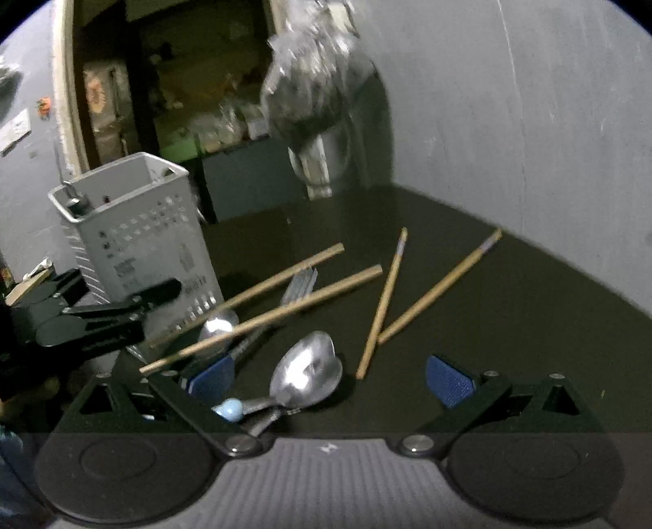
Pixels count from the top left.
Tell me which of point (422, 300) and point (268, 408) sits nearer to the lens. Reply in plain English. Of point (422, 300) and point (268, 408), the one in front from the camera's view is point (268, 408).
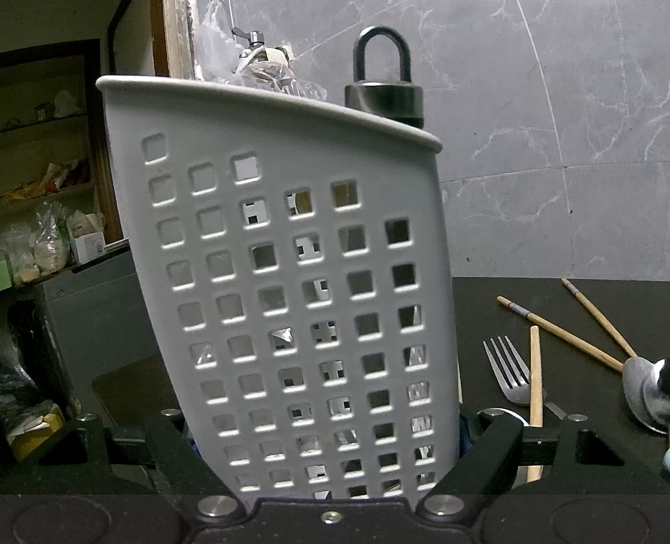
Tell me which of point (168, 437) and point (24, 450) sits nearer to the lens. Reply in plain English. Of point (168, 437) and point (24, 450), the one in front from the camera's view is point (168, 437).
